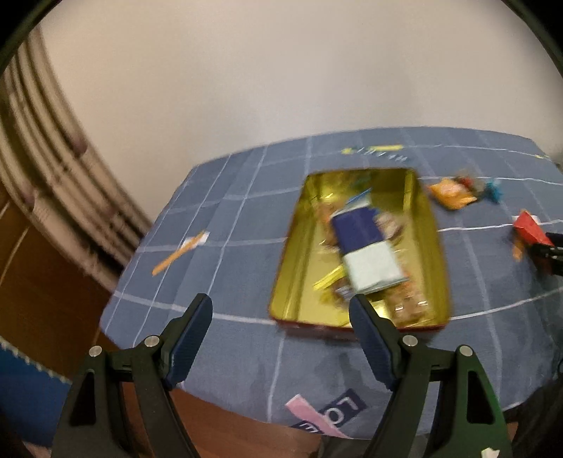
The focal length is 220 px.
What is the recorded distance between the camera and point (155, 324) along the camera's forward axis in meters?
0.290

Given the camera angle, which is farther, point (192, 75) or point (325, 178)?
point (192, 75)

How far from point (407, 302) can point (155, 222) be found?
579mm

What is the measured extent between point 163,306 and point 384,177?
40.9 centimetres

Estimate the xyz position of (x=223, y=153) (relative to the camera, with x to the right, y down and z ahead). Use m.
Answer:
(-0.183, -0.276, 0.637)

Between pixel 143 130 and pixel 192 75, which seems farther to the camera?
pixel 143 130

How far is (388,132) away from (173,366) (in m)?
0.591

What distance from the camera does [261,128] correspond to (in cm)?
55.3

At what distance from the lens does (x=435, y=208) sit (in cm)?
26.8

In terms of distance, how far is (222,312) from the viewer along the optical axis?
274 millimetres

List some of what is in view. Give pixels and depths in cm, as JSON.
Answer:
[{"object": "blue checked tablecloth", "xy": [225, 268], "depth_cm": 32.5}, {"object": "gold-lined rectangular tin", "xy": [300, 286], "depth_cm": 26.0}]

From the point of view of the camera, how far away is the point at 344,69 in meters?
0.384

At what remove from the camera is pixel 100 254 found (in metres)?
0.734

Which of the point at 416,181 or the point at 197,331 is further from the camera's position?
the point at 416,181

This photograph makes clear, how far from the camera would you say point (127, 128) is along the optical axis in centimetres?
58.4

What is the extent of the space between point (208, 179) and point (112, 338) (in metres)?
0.467

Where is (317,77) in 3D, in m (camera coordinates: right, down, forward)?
(0.090, -0.396, 0.416)

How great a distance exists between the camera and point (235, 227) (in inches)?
15.04
